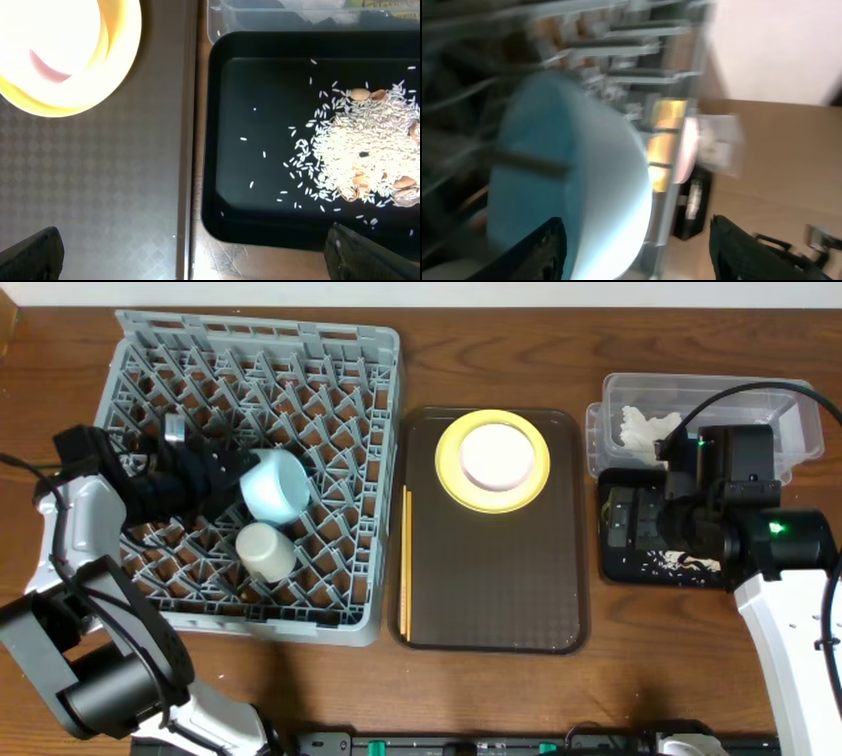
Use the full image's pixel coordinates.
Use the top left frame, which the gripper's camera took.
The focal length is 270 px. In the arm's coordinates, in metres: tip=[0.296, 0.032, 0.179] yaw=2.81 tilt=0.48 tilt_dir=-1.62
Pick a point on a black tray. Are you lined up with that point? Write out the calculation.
Black tray: pixel (258, 126)
Going straight down, the gripper lands at: (214, 189)
Gap right in the image ≈ 0.045 m
Gap up in the image ≈ 0.064 m
Image right, in the arm's axes = (cos(yaw), sin(yaw)) = (cos(2.81), sin(2.81)) = (-0.946, 0.326)
Image up, in the arm's axes = (-sin(yaw), cos(yaw)) = (-0.326, -0.946)
Move = gap right · image right + gap up · image up = 0.045 · (-0.946, 0.326) + 0.064 · (-0.326, -0.946) = (-0.063, -0.046) m
New position = tip + move = (0.296, 0.032) + (-0.063, -0.046) = (0.233, -0.014) m
Distance to move = √((-0.063)² + (-0.046)²) = 0.078 m
Lined up (within 0.02 m)? 0.078 ≥ 0.02, so no
